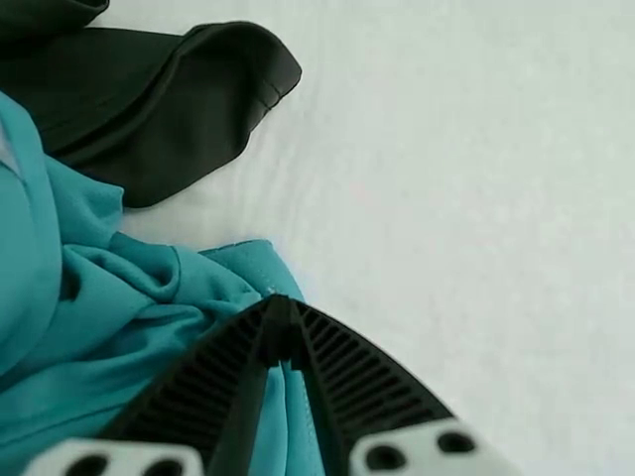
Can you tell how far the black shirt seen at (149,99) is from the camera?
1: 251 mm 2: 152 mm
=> 2
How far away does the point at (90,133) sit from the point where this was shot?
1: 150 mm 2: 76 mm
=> 1
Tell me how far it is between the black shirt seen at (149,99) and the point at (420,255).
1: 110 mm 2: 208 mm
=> 1
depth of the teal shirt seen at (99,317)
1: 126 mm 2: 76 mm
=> 1
